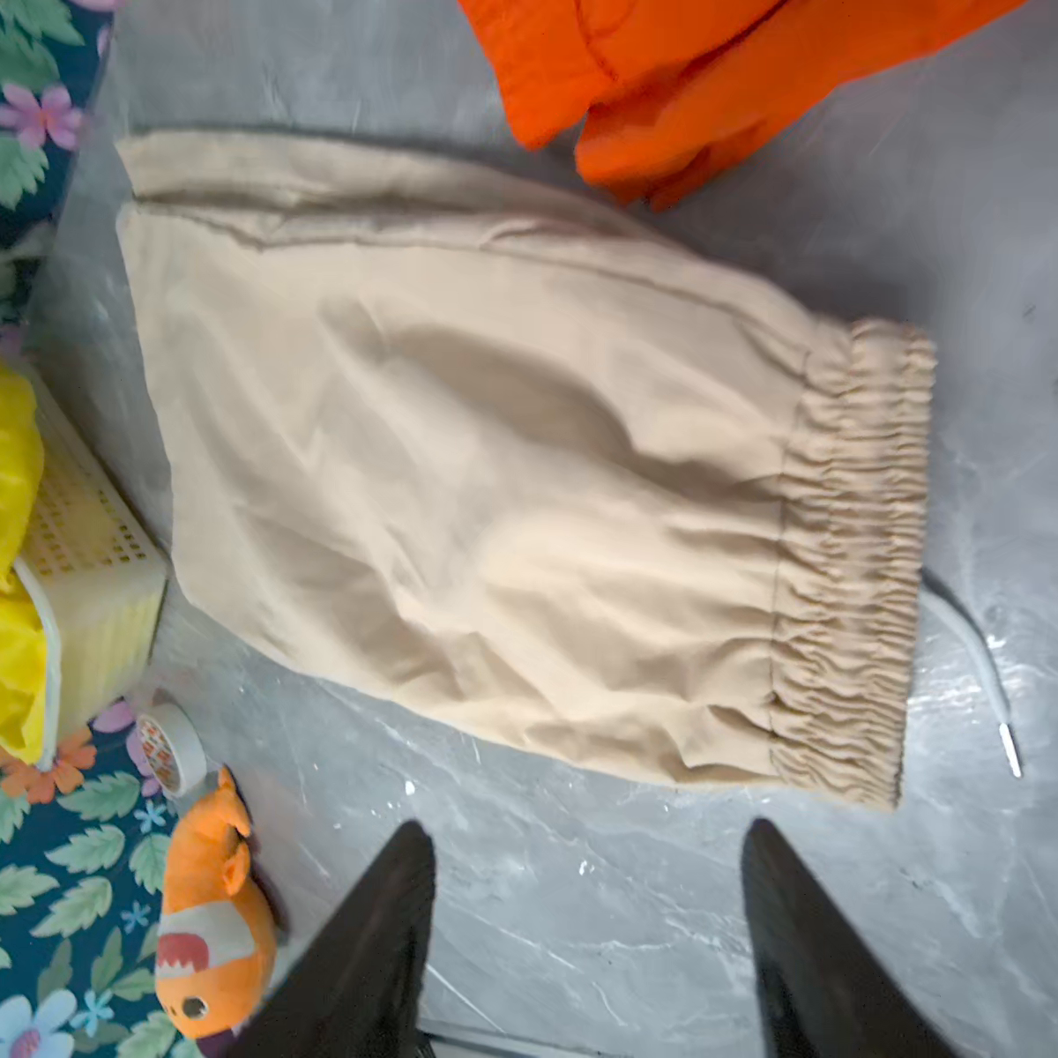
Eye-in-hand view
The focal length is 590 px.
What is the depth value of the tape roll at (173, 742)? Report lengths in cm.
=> 60.0 cm
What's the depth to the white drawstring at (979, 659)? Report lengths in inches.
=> 8.3 in
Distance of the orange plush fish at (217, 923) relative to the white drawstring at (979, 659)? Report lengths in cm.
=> 68.8 cm
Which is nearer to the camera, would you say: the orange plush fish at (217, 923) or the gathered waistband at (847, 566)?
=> The gathered waistband
